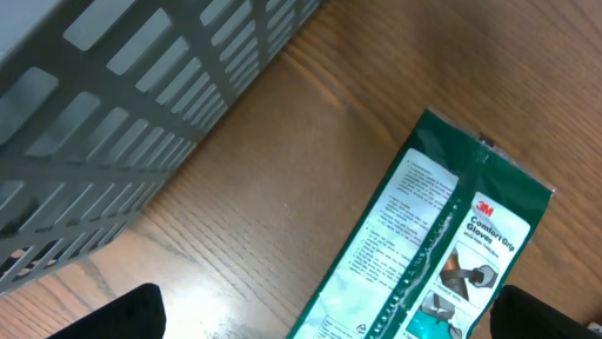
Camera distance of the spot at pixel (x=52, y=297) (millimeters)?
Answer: 332 millimeters
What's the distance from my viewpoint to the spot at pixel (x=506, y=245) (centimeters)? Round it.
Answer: 32 centimeters
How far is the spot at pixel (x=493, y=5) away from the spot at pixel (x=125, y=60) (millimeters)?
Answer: 351 millimeters
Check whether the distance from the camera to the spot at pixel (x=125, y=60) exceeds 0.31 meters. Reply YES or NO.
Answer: NO
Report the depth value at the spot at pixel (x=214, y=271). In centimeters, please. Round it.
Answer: 33 centimeters
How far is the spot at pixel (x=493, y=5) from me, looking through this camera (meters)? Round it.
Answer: 0.35 meters
